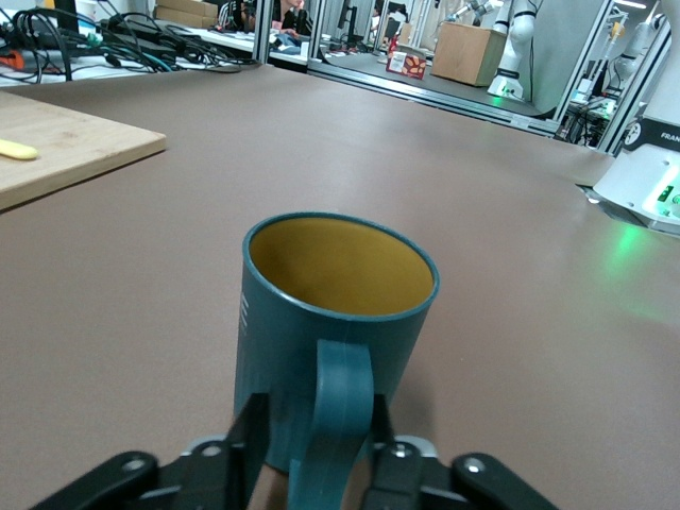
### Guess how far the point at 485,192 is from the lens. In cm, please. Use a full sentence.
The z-distance from the camera to the point at 485,192 is 63.3 cm.

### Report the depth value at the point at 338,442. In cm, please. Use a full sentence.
The distance between the lens and the point at 338,442 is 12.4 cm.

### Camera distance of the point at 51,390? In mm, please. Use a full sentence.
Looking through the camera, the point at 51,390 is about 194 mm away.

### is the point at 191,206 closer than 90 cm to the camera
Yep

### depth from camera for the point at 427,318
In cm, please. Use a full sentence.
In camera coordinates, the point at 427,318 has a depth of 31.0 cm.

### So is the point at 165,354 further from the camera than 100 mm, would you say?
Yep

